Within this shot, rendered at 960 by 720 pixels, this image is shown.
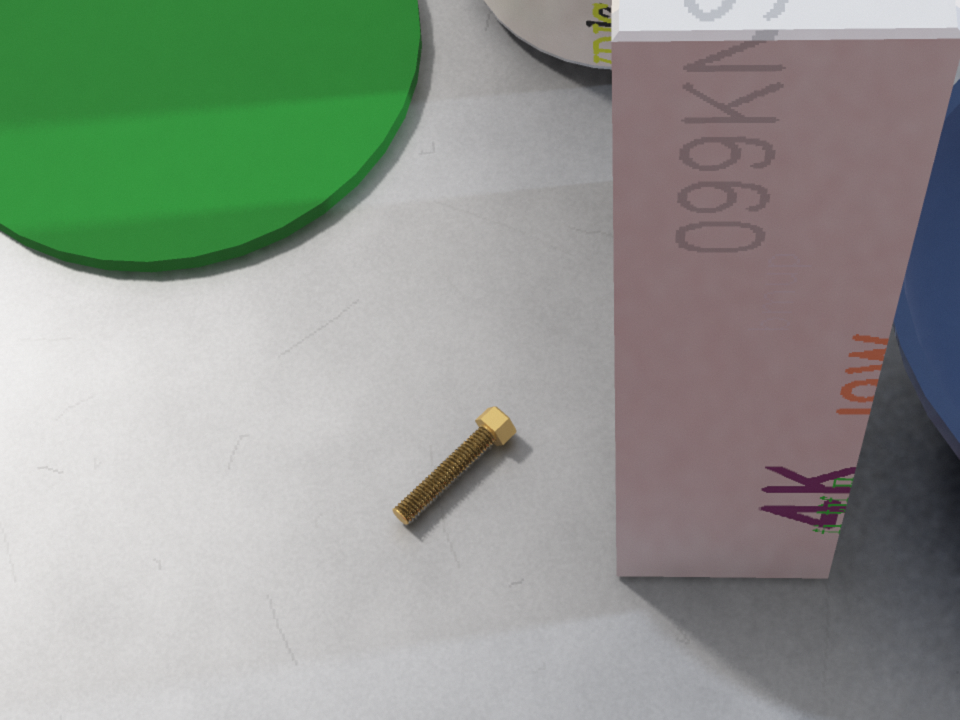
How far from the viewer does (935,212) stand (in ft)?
1.126

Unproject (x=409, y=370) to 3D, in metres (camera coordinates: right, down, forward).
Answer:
(-0.013, 0.002, 0.366)

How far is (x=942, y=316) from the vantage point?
345 mm

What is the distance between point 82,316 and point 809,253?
177mm

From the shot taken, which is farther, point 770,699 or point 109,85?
point 109,85

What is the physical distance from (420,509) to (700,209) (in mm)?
128

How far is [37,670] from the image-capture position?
13.52 inches

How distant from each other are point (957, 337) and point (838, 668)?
62 millimetres

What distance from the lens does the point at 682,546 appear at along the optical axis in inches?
13.00

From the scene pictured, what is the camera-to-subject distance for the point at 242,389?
0.366 meters

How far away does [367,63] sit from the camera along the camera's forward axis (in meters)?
0.394

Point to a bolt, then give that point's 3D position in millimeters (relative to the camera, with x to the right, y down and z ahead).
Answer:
[457, 462], at (-4, 18, 352)

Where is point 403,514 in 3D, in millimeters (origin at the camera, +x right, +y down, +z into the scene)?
(-14, 27, 348)

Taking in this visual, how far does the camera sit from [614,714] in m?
0.333

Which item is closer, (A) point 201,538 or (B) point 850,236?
(B) point 850,236

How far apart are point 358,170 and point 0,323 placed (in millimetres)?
75

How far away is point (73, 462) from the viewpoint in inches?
14.23
